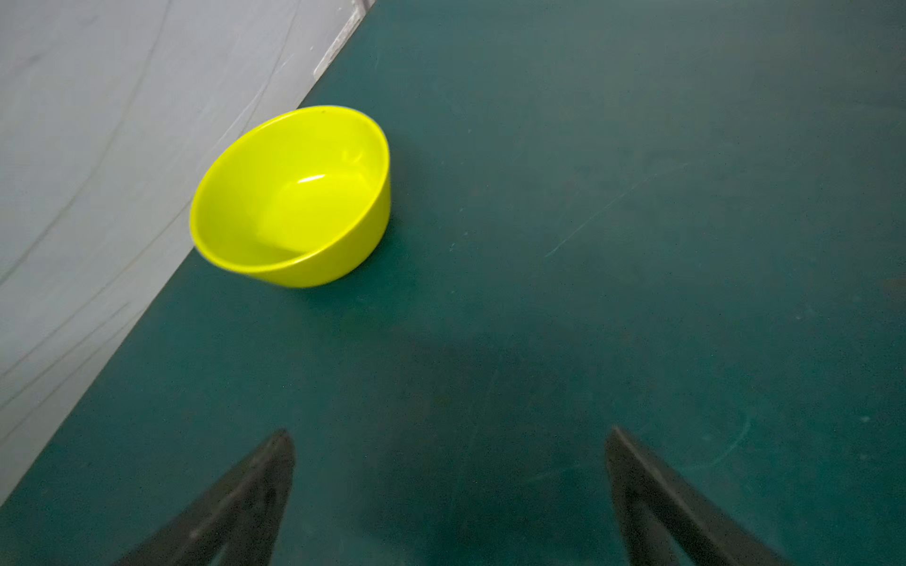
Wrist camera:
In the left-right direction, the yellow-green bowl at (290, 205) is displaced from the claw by 4.3 in left.
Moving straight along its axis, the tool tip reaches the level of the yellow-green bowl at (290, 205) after 6.1 in.
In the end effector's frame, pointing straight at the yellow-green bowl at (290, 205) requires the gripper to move up.
